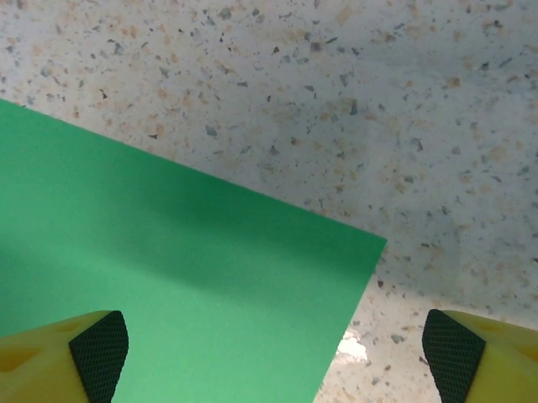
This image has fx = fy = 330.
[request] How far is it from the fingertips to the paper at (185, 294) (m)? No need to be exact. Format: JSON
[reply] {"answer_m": 0.04}
